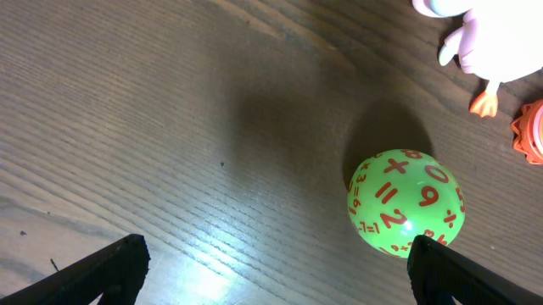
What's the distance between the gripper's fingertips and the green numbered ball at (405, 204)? 0.086 metres
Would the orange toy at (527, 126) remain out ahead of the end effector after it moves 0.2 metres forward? nope
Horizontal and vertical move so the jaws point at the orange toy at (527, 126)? 0.182 metres right, 0.003 metres up
